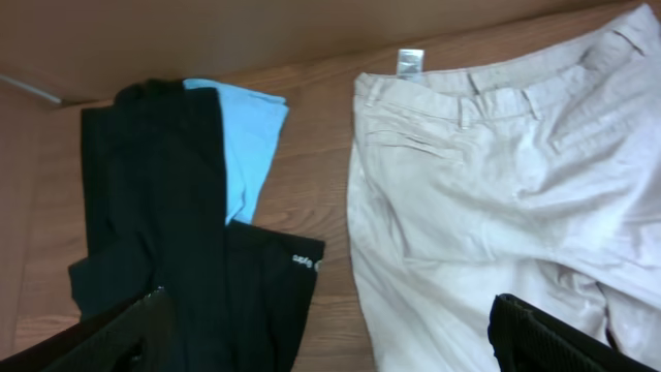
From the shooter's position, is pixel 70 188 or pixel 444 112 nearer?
pixel 444 112

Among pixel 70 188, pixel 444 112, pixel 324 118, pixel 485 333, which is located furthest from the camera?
pixel 70 188

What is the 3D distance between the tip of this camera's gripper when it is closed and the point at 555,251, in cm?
39.0

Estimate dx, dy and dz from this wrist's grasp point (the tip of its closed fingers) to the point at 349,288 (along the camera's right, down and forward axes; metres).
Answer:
(0.025, 0.108, 0.373)

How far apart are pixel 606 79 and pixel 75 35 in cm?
72.4

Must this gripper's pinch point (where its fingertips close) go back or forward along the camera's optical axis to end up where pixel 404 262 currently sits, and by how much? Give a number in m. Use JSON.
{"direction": "forward", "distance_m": 0.366}

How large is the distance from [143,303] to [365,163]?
41.4 centimetres

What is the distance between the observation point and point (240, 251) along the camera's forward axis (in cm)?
48.2

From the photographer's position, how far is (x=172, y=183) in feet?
1.735

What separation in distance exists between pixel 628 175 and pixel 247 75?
580 mm

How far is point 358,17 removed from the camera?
0.470 metres

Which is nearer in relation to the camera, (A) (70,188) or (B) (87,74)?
(B) (87,74)

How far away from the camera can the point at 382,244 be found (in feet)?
1.546

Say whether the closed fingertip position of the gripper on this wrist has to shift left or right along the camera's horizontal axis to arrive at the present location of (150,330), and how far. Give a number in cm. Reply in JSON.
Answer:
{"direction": "left", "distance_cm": 4.6}

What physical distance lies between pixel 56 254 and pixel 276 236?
38.6 centimetres

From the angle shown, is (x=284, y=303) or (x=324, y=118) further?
(x=324, y=118)

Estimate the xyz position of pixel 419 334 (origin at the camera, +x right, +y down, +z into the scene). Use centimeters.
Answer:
(11.5, 19.3, 43.8)

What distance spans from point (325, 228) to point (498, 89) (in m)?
0.327

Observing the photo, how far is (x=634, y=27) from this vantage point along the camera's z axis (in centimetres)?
44.3

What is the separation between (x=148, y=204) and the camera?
1.720ft

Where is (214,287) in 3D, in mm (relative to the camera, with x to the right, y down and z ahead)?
(-166, 142, 471)

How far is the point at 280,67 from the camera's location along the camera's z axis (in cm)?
57.3

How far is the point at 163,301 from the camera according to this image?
0.093 meters

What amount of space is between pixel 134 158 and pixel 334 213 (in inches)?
13.47

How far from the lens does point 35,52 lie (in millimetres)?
472

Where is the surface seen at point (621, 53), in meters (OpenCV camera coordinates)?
(0.395, -0.183, 0.454)

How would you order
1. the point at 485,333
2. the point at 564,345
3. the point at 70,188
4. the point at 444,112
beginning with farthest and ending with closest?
the point at 70,188, the point at 444,112, the point at 485,333, the point at 564,345
